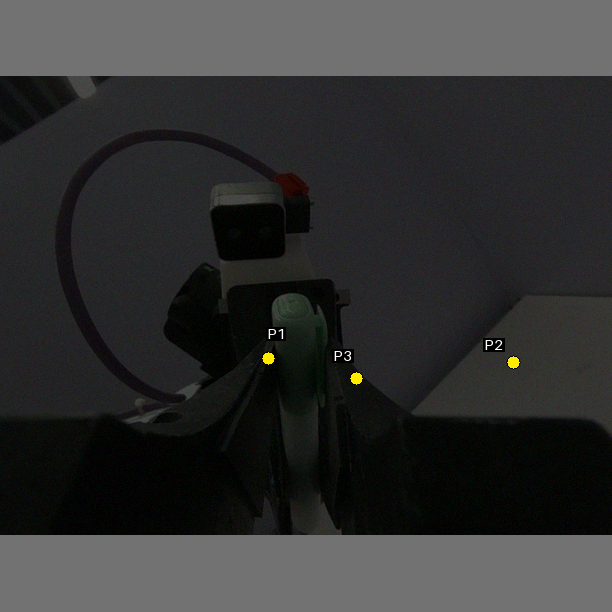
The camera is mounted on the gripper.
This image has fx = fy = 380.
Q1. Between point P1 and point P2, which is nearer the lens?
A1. point P1

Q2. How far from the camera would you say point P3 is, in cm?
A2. 10.3

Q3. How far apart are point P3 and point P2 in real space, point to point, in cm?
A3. 71.1

